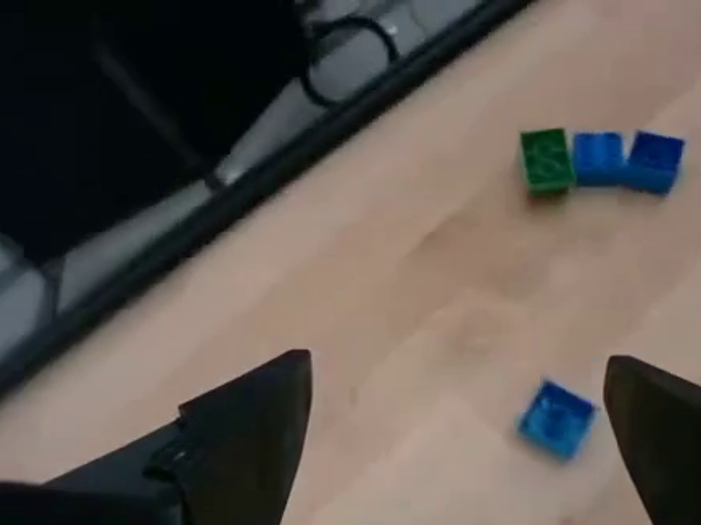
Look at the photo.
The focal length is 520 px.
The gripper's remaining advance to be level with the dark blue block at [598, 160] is 10.3 inches.
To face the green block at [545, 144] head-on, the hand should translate 3.1 inches right and 1.2 inches up.
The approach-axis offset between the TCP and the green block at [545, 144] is 10.8 inches.
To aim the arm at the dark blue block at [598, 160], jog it 4.4 inches right and 0.8 inches up.
